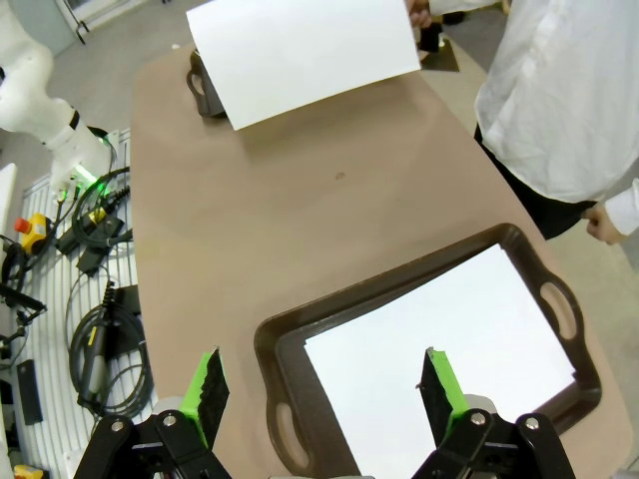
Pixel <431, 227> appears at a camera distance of fifty centimetres.
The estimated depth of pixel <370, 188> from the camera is fifty-four centimetres.
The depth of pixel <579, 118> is forty-four centimetres.
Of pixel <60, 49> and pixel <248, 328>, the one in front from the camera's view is pixel <248, 328>.
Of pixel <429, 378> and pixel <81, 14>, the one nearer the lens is pixel <429, 378>.
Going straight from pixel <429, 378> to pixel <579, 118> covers fifty-five centimetres.
